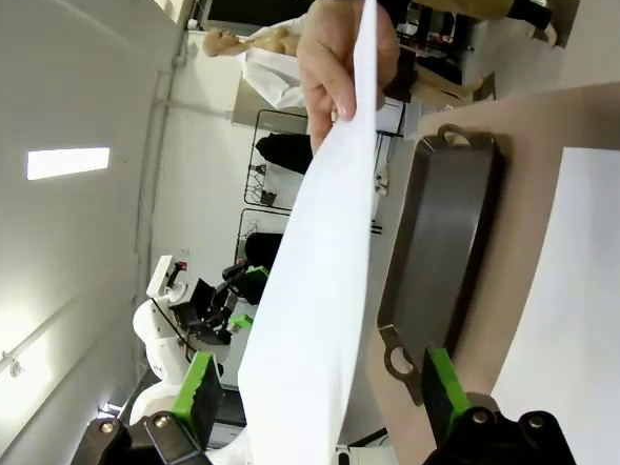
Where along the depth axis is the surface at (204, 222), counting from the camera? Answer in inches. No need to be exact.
About 175 inches.
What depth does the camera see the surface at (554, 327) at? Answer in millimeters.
Estimated at 301 millimeters.
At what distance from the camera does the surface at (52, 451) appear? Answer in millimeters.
The surface at (52, 451) sits about 2303 millimeters away.
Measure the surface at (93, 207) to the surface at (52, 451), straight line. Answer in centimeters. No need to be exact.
Just about 220 centimeters.
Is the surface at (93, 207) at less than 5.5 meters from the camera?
yes
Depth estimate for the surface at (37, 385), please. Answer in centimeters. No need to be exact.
The surface at (37, 385) sits about 217 centimeters away.
